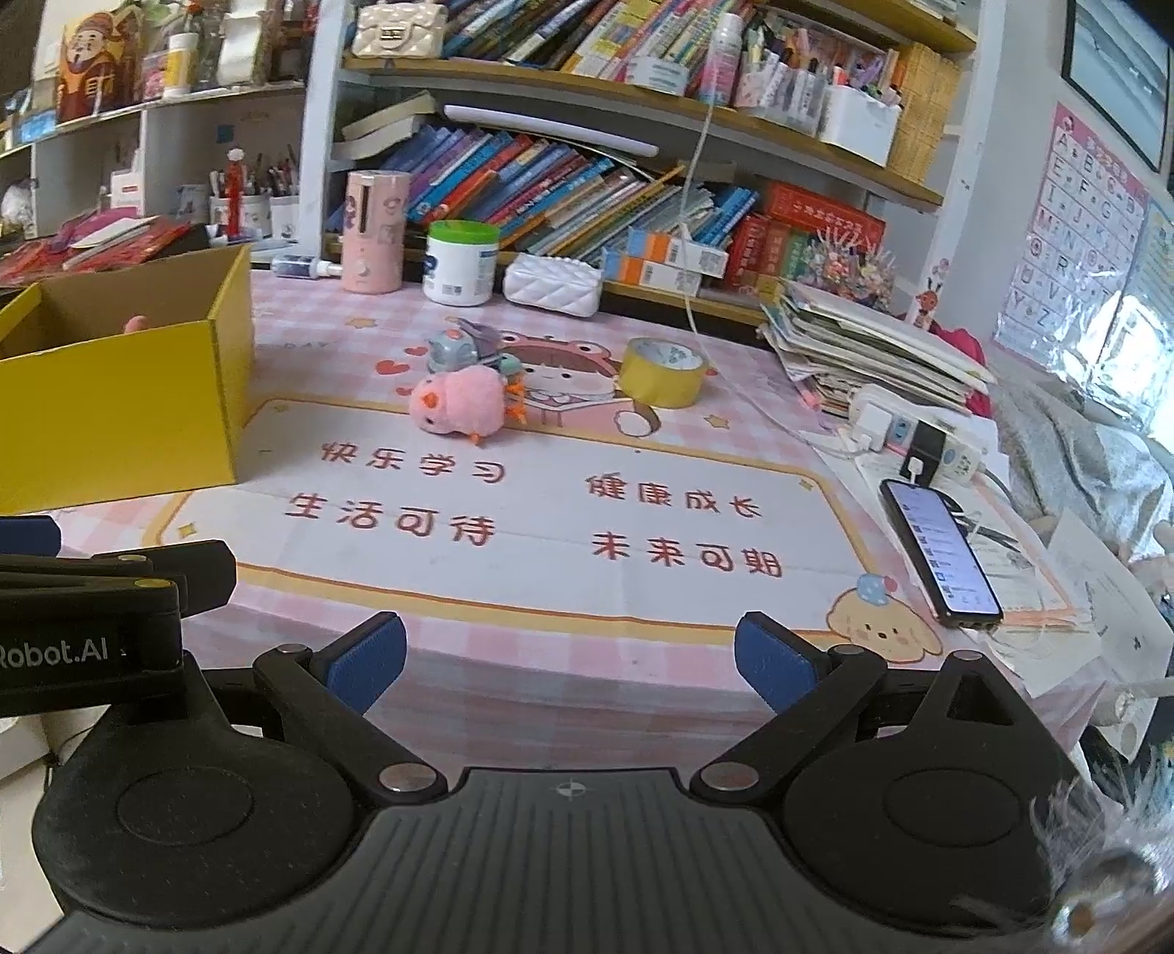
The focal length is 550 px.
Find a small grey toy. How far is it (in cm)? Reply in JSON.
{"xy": [453, 351], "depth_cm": 41.3}
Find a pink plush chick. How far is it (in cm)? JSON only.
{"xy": [459, 404], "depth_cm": 39.2}
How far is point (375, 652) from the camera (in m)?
0.11
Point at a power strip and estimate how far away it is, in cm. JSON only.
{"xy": [964, 460], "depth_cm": 48.8}
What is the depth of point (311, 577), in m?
0.28
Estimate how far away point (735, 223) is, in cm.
74.3
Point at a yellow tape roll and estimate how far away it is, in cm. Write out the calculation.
Pixel: (662, 371)
Edge pixels: (620, 367), (704, 381)
Apparent size = sqrt((704 - 620)^2 + (381 - 367)^2) = 85 px
Actual size: about 8.5 cm
Depth = focal length * actual size / apparent size = 550 * 8.5 / 85 = 55.0 cm
